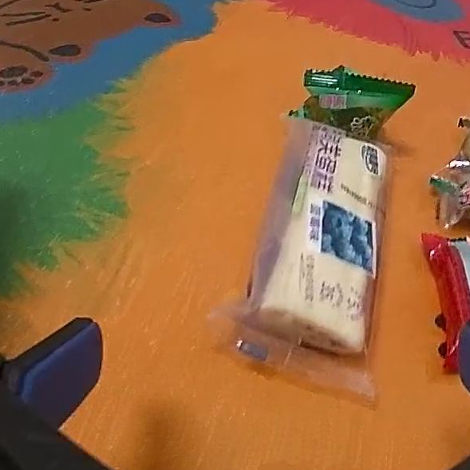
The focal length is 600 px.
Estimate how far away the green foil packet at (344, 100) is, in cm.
30.0
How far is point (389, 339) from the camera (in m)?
0.233
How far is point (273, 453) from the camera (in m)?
0.188
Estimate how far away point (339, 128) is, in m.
0.294
